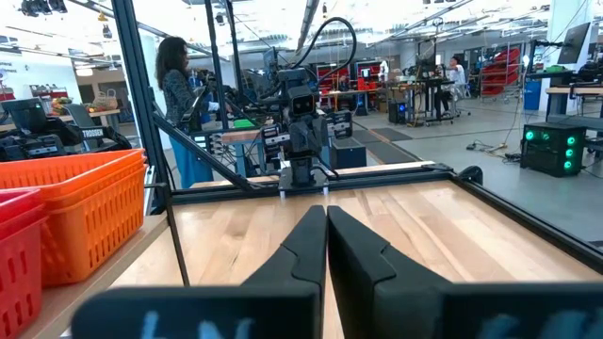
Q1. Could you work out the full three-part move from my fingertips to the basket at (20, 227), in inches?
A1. 6.4 to the left / 1.2 down / 1.8 forward

